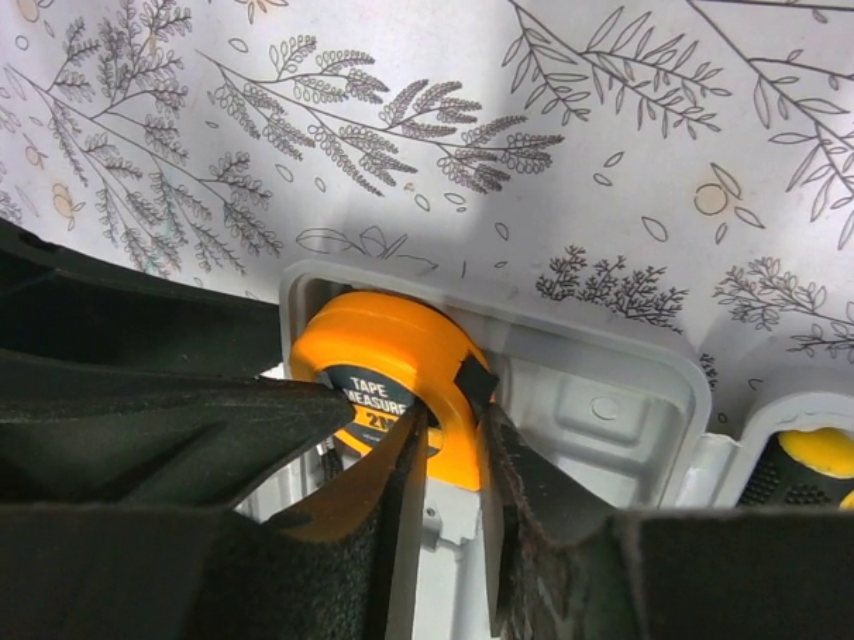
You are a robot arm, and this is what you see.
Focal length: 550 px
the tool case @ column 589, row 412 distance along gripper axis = 7 mm
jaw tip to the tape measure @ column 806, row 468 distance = 84 mm
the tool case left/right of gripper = Right
